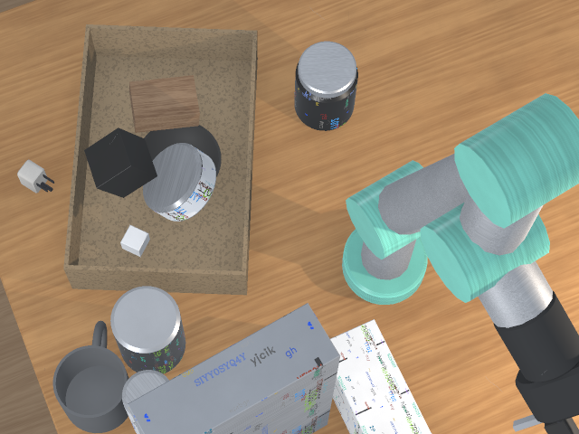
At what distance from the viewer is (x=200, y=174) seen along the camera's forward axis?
156.7cm

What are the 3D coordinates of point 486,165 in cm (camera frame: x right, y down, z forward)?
(14.4, -3.7, 103.8)

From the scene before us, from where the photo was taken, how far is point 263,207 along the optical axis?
1664 millimetres

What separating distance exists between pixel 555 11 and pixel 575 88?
4.18 inches

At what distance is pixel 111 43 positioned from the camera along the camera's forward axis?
169.4 cm

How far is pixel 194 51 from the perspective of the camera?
5.594 ft

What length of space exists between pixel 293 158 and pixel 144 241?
207mm

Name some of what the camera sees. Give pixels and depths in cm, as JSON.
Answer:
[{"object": "block", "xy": [164, 103], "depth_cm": 163.7}, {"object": "can", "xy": [148, 329], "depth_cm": 149.8}]

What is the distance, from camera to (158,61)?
1.724 m

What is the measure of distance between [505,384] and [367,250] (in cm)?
22.4

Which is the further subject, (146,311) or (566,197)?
(566,197)

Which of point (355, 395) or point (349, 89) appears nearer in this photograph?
point (355, 395)

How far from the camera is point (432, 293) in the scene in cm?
163.1

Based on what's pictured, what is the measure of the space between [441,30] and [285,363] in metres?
0.617

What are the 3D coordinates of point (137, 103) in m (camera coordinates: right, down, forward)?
(-0.174, -0.131, 1.634)

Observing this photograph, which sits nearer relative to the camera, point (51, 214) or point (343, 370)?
point (343, 370)

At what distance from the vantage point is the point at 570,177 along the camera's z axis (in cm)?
105.6

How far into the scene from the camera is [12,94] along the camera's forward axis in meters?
1.709
